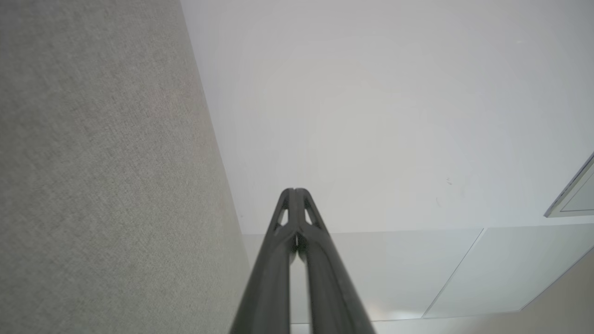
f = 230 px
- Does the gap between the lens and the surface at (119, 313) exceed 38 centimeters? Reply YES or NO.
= NO.
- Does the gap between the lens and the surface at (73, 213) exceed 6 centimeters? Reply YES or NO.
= YES.
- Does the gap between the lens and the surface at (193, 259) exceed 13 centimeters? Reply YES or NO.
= YES.
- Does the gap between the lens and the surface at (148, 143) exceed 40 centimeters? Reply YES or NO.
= NO.
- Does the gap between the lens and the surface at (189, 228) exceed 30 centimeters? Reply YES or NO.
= NO.
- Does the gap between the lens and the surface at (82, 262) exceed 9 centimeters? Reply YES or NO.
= YES.
